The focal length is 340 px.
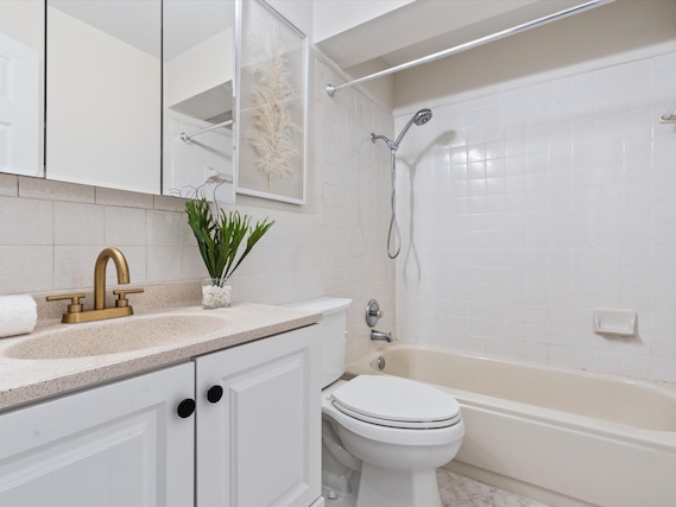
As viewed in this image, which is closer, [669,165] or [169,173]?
[169,173]

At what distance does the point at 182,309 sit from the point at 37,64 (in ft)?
2.36

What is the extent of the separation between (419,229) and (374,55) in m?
1.14

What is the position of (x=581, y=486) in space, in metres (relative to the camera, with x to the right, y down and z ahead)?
(0.97, 0.93, 1.36)

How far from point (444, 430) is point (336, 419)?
398mm

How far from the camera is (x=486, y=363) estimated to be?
6.89ft

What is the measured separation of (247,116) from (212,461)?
1199 mm

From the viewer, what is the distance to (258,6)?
1443 millimetres

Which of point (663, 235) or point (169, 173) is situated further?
point (663, 235)

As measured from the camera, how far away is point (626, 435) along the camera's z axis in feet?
4.18

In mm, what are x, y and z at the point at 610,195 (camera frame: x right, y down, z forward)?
(1486, -318, 1866)

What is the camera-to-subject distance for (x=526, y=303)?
6.77 feet

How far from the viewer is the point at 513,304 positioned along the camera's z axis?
2.10 meters

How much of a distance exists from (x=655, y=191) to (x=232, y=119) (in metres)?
2.09

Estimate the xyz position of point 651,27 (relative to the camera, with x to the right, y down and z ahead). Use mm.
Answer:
(1610, -1159, 1755)

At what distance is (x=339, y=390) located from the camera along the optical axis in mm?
1416

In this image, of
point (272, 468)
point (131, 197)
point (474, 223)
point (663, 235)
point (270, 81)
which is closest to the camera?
point (272, 468)

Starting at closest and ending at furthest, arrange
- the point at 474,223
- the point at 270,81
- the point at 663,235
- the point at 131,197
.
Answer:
1. the point at 131,197
2. the point at 270,81
3. the point at 663,235
4. the point at 474,223

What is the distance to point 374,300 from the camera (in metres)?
2.12

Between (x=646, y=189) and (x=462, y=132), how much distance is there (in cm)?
103

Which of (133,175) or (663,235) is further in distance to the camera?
(663,235)

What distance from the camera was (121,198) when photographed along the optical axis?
3.21 ft

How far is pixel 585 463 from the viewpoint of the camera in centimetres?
134
